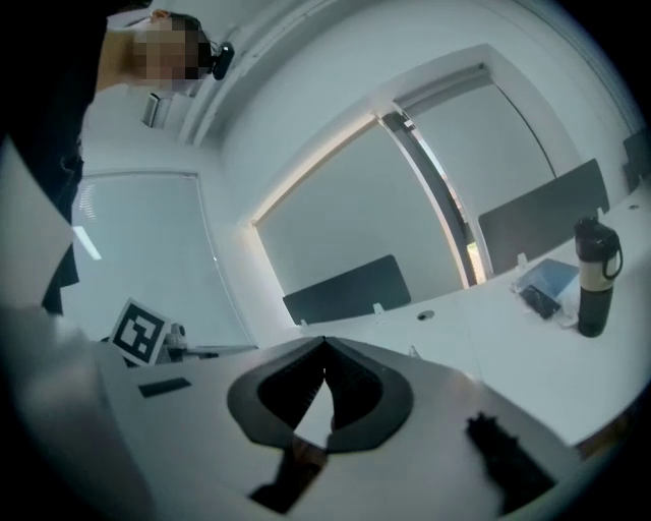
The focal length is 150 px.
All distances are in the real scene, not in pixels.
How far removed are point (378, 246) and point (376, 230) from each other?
0.09 meters

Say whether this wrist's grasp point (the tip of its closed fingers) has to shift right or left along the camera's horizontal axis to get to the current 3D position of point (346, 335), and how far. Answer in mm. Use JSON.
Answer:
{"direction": "right", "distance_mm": 98}

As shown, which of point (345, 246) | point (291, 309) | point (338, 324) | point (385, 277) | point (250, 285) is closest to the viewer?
point (385, 277)

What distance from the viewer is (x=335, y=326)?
0.79 meters

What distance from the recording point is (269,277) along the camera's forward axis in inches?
51.98

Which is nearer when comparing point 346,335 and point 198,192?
point 346,335

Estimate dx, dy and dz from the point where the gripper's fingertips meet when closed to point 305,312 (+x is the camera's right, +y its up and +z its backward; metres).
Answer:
(-0.127, -0.291, -0.860)

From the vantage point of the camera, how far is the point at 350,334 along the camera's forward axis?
2.097 ft

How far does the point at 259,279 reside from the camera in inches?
49.43

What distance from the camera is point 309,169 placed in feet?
3.15

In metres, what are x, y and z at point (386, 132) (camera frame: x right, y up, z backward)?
(0.325, 0.694, -0.661)

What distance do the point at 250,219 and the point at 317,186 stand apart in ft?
2.41

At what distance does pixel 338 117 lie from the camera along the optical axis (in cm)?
65.3

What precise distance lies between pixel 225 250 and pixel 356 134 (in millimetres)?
1263

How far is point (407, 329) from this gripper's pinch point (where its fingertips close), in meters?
0.51

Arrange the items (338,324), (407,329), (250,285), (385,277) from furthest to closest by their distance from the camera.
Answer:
(250,285), (338,324), (385,277), (407,329)

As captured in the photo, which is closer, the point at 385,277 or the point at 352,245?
the point at 385,277

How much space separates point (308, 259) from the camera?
1087 millimetres

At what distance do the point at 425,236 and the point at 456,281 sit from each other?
277mm

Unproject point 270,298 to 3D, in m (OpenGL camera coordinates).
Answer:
(-0.484, -0.332, -1.257)

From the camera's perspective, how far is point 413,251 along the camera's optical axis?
2.370ft

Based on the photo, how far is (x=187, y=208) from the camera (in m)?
0.98

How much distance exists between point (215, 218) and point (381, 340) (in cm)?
147.5

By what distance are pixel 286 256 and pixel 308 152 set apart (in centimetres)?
77.3

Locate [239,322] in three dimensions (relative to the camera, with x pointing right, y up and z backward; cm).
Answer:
(-65.3, -46.6, -102.1)

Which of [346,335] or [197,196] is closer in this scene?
[346,335]

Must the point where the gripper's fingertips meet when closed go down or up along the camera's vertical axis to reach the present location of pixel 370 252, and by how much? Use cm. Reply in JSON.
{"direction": "up", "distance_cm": 9.5}
